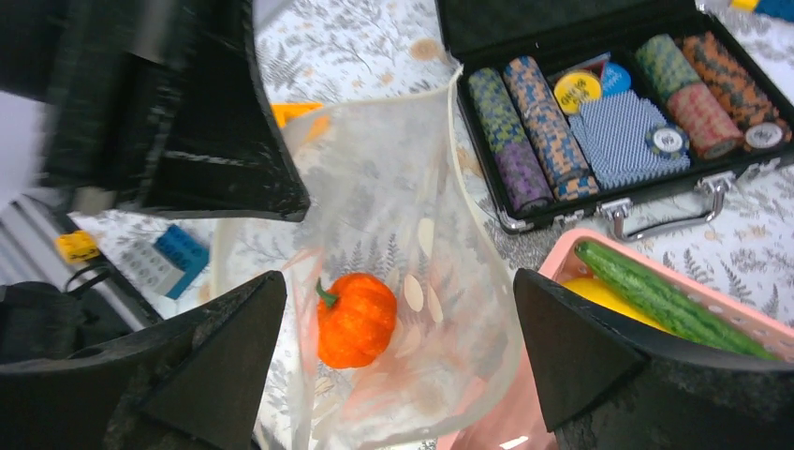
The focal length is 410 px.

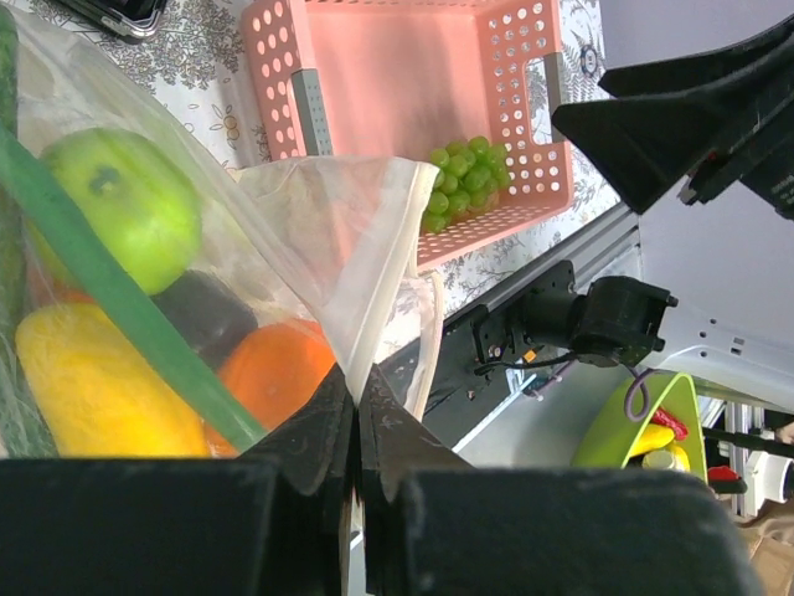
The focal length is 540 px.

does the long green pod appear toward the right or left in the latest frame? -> left
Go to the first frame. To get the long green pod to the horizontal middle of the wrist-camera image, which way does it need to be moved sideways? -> left
